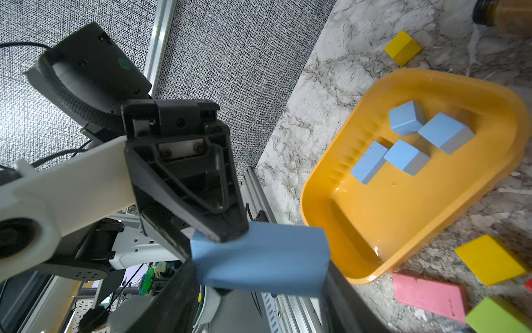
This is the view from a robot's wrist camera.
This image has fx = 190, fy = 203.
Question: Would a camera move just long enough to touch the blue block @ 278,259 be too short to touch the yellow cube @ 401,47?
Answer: yes

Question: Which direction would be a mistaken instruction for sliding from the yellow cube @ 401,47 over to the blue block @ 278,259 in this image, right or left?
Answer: right

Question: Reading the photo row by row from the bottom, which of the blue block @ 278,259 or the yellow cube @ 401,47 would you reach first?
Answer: the blue block

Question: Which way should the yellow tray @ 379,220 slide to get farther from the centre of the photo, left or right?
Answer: right

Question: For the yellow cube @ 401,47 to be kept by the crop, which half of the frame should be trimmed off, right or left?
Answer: left

